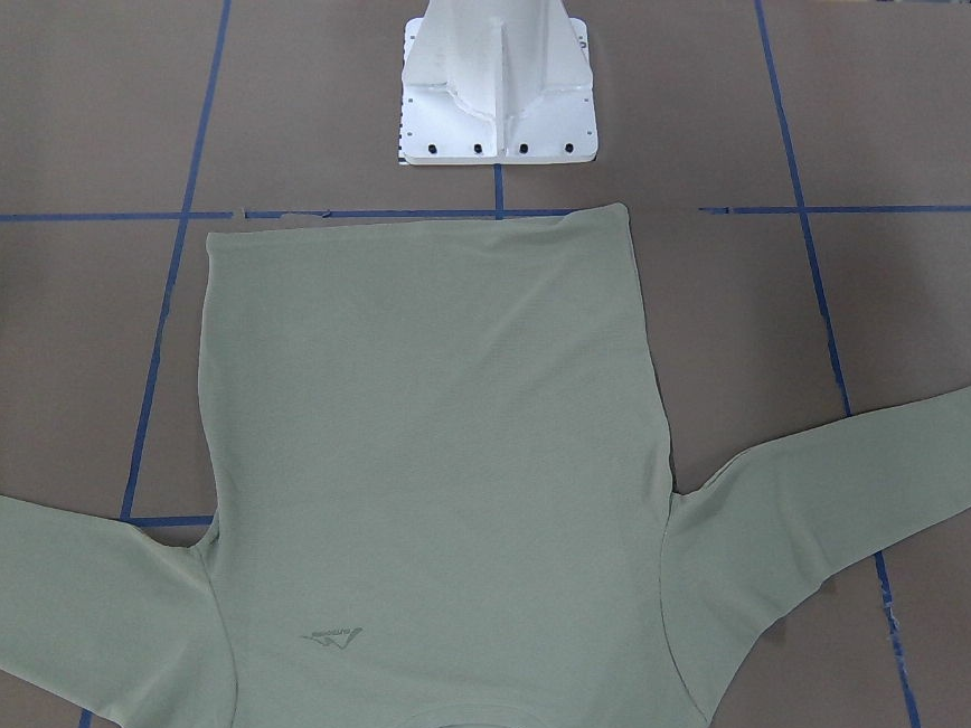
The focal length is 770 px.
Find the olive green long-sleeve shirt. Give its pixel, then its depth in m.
(450, 533), 0.814 m
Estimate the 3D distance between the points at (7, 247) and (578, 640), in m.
0.830
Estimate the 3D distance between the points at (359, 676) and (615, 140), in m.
0.751
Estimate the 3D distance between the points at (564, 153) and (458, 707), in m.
0.698
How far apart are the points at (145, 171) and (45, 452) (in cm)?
39.5
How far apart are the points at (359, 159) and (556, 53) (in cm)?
29.5
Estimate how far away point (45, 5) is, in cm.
111.6
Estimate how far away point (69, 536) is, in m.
0.801
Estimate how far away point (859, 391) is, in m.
0.916
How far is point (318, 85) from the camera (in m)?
1.075
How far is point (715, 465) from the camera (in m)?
0.860
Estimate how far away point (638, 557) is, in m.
0.811
